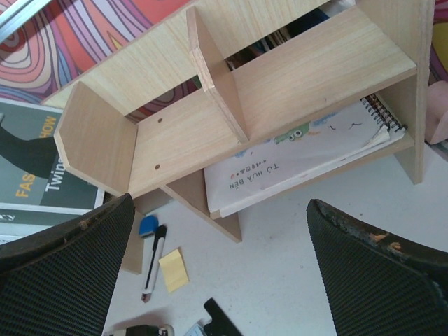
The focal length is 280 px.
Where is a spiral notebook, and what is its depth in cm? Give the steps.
Pixel: (323, 145)
Edge pixels: (207, 195), (392, 114)
Apparent span = √((392 − 207)² + (195 − 114)²) = 202 px
True span ≈ 29.7 cm
Depth = focal length × true span / apparent span = 280 × 29.7 / 202 = 41.2 cm
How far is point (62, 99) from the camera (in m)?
0.403
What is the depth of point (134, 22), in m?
0.608
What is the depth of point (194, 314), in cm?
51.1
